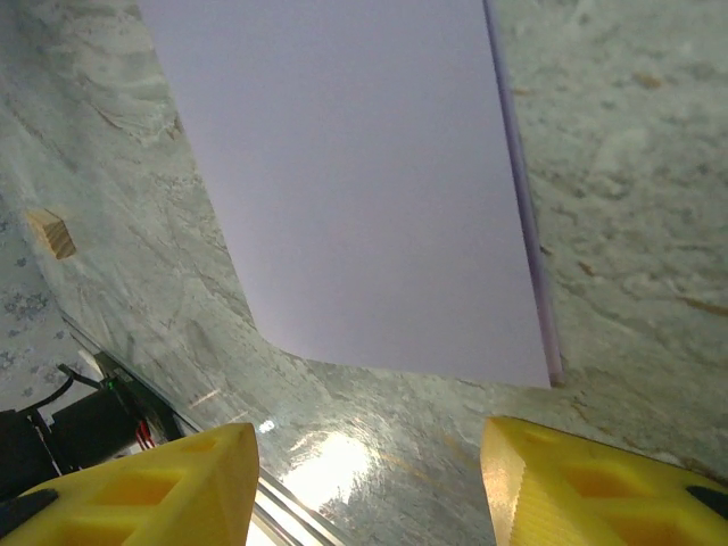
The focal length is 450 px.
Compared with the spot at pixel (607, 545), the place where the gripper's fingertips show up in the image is higher.
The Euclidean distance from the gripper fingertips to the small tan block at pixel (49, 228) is 34.9 centimetres.
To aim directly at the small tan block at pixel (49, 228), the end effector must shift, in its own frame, down.
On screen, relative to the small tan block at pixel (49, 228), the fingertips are lower.
